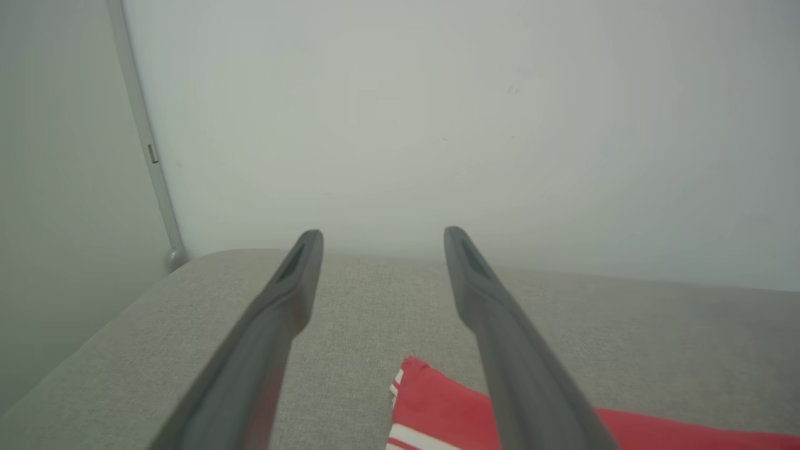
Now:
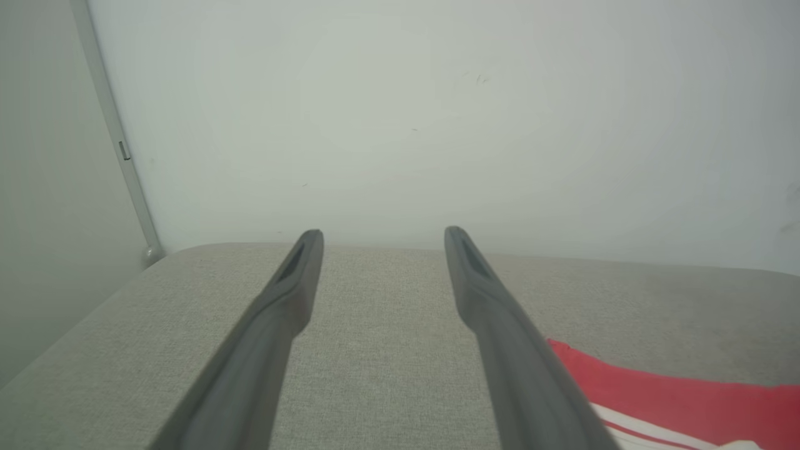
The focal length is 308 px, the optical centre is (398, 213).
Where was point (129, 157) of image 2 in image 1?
[156, 160]
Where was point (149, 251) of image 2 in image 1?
[172, 254]
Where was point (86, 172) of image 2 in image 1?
[116, 175]
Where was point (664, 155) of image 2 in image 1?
[704, 169]
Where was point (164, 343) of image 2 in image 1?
[190, 353]
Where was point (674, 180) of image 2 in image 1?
[713, 196]
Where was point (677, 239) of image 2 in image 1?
[715, 257]
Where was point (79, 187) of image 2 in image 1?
[108, 189]
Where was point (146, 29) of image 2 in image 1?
[180, 35]
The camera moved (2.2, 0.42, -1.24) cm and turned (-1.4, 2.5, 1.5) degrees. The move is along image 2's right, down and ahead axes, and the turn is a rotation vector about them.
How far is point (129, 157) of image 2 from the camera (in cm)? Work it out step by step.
Same point in image 1: (156, 160)
Lens distortion: too large to triangulate
Depth ≈ 58.2 cm
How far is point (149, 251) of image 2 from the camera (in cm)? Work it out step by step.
Same point in image 1: (172, 254)
Lens distortion: small
Corrected for the turn = (172, 254) rotated by (1.4, -2.5, -1.5) degrees = (153, 254)
Shift in x = 153 - 149 = 4 px, too small to triangulate
Depth ≈ 65.0 cm
